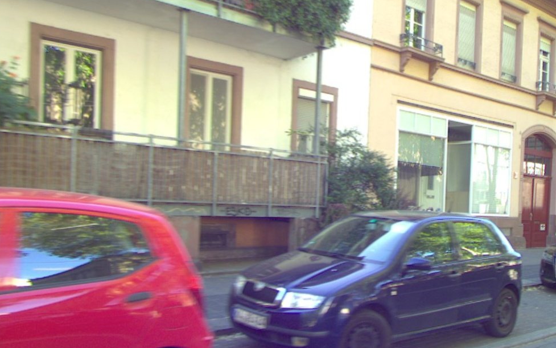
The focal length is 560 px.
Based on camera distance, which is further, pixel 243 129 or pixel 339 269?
pixel 243 129

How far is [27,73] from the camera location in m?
9.36

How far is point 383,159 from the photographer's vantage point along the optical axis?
11562 millimetres

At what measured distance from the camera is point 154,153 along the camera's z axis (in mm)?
9026

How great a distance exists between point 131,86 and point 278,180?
121 inches

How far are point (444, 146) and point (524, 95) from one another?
4508 mm

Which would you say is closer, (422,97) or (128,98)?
(128,98)

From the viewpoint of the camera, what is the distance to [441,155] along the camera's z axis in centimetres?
1581

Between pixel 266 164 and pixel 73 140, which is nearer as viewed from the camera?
pixel 73 140

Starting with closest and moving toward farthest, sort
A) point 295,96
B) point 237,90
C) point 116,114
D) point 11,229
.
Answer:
point 11,229 → point 116,114 → point 237,90 → point 295,96

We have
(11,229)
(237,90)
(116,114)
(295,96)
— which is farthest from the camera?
(295,96)

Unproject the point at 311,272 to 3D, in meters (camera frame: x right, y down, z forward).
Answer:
(0.32, 0.89, 5.26)

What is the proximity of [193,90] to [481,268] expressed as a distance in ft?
22.8

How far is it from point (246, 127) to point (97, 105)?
118 inches

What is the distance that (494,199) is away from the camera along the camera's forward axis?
1748 centimetres

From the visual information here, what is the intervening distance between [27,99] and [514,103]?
1498 cm

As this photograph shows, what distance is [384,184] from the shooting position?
12031 mm

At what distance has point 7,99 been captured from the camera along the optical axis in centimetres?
756

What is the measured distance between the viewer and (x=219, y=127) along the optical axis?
11648 mm

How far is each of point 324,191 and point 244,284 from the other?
5928mm

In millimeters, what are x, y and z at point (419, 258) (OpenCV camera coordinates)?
(1633, 940, 6380)

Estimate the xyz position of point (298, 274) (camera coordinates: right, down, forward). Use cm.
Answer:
(20, 92, 528)

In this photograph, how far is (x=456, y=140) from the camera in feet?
56.2
